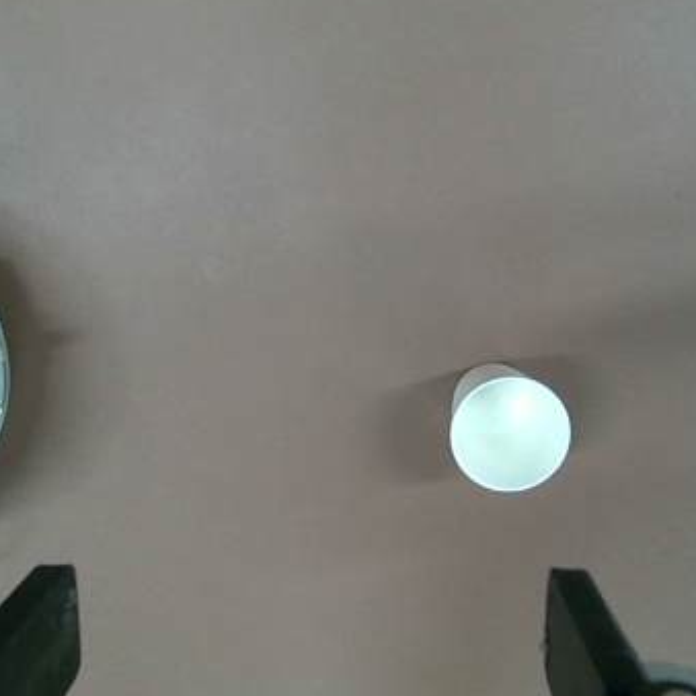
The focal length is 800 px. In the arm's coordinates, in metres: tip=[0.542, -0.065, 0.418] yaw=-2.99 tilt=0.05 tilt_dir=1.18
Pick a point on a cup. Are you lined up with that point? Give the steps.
Cup: pixel (512, 430)
Going straight down, the gripper lands at: (362, 321)
Gap right in the image ≈ 0.098 m
Gap up in the image ≈ -0.061 m
Image right, in the arm's axes = (cos(yaw), sin(yaw)) = (cos(-2.99), sin(-2.99)) = (-0.989, -0.151)
Image up, in the arm's axes = (-sin(yaw), cos(yaw)) = (0.151, -0.989)
Move = gap right × image right + gap up × image up = 0.098 × (-0.989, -0.151) + (-0.061) × (0.151, -0.989) = (-0.106, 0.046) m
Target = tip + move = (0.542, -0.065) + (-0.106, 0.046) = (0.436, -0.019) m
Distance to move = √((-0.106)² + 0.046²) = 0.116 m
Lined up (within 0.02 m)? 0.116 ≥ 0.02, so no
